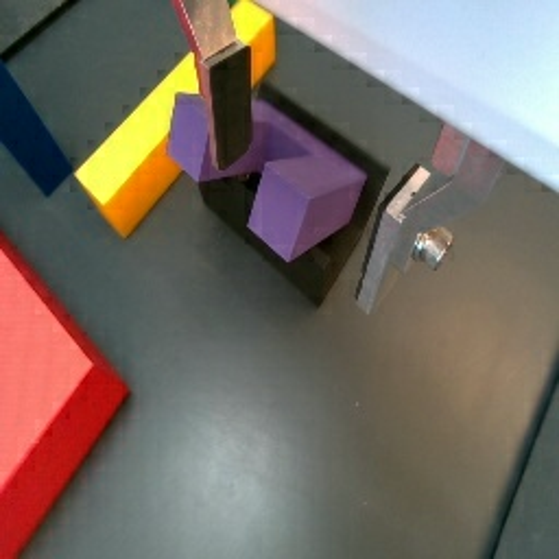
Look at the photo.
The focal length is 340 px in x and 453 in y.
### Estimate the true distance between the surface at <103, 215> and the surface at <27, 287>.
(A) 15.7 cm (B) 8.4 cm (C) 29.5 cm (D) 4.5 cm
B

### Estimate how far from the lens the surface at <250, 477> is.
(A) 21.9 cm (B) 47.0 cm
A

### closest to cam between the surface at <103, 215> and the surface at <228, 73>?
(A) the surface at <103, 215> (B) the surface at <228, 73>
B

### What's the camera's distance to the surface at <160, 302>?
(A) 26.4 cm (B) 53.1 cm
A

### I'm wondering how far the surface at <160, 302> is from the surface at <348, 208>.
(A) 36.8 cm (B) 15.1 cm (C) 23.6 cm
B

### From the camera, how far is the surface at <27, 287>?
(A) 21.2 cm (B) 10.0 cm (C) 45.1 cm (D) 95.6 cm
A

